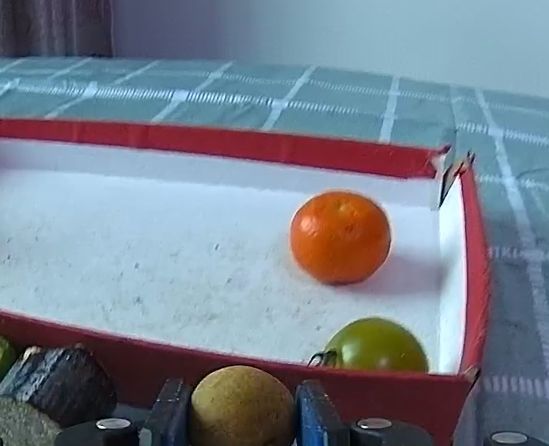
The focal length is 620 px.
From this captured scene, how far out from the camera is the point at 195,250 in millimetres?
300

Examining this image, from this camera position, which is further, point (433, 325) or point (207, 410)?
point (433, 325)

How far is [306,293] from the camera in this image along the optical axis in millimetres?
271

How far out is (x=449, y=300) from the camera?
0.836 feet

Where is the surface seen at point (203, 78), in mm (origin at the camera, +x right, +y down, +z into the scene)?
(-72, -149, 623)

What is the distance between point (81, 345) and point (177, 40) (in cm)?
126.6

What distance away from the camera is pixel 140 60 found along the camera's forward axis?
70.2 centimetres

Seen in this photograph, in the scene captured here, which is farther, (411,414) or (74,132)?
(74,132)

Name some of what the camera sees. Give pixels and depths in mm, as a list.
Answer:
- brown longan [241,422]: 120 mm
- green tomato [376,347]: 188 mm

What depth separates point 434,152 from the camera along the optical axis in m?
0.337

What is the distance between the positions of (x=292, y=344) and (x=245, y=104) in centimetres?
32.9

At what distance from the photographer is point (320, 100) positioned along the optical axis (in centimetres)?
55.4

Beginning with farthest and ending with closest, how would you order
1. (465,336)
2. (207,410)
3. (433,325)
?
(433,325) > (465,336) > (207,410)

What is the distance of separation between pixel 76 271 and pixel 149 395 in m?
0.108

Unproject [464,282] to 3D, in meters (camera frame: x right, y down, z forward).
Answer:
(0.078, 0.024, 0.245)

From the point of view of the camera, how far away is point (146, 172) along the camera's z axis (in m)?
0.370

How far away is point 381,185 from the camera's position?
1.136 feet

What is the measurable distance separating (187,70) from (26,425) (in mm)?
540
